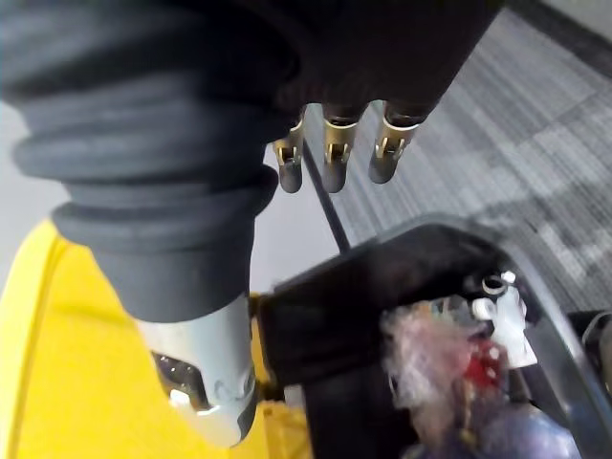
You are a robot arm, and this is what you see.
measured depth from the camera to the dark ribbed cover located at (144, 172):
4.4 cm
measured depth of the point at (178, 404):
6.1 cm
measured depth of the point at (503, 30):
59.2 cm
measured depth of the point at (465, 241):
23.9 cm
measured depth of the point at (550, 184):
50.2 cm
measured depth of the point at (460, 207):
59.8 cm
